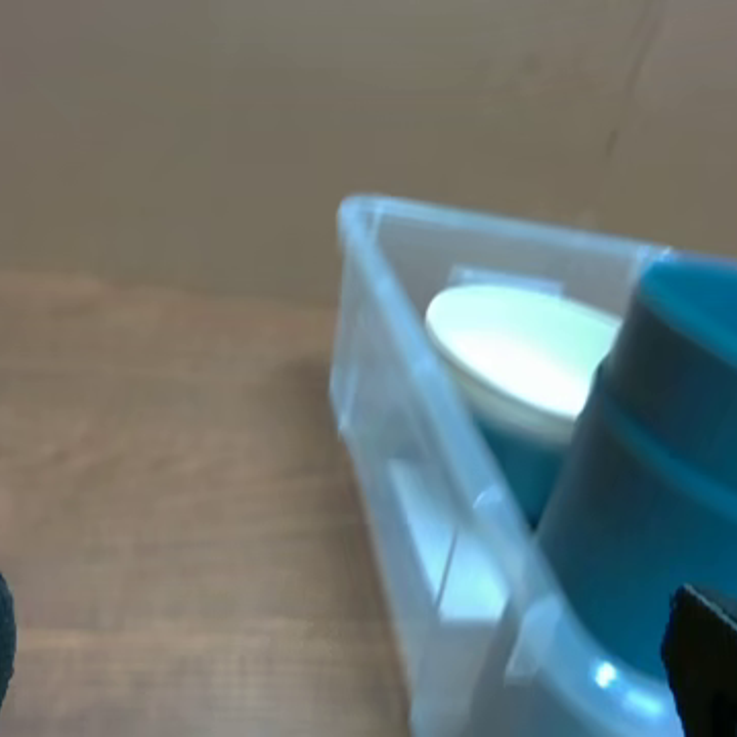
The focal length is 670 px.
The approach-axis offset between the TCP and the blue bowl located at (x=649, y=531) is 2.4in.
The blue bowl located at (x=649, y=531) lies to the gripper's right.
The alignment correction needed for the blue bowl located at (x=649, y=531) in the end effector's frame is 3.0in to the right and 1.4in down.
